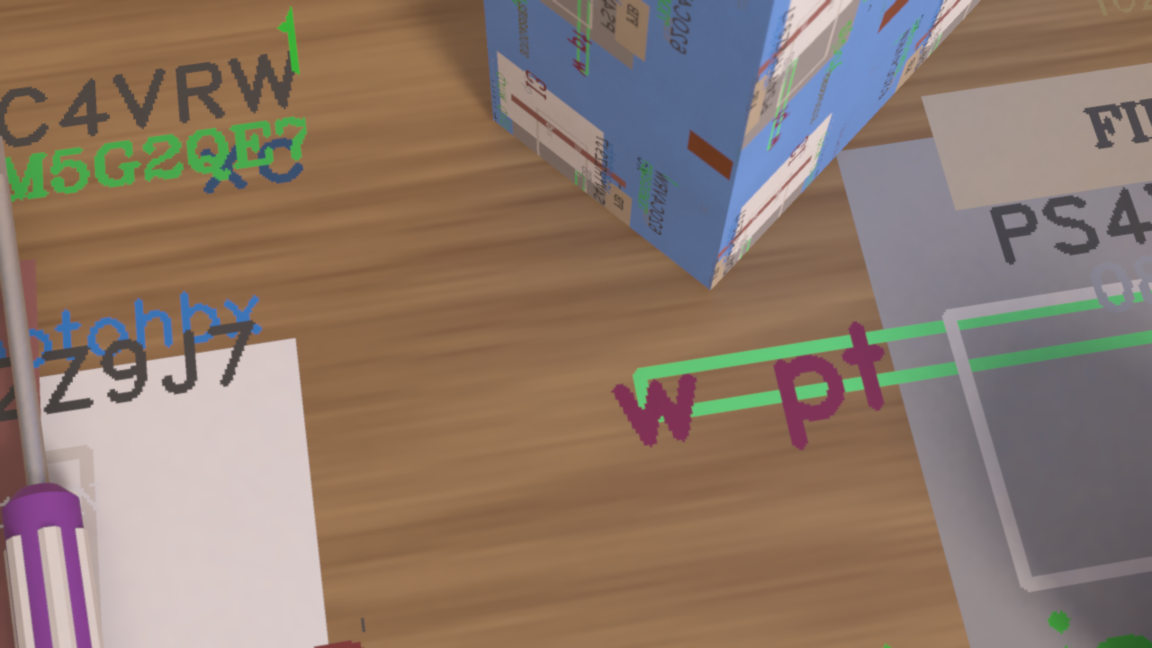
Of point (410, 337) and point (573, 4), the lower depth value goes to point (573, 4).
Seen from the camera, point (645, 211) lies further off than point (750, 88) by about 64mm.
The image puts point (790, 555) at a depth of 287mm.
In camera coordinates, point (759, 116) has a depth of 250mm.
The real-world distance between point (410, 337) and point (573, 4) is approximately 80mm.
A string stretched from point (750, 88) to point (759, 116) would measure 12mm.
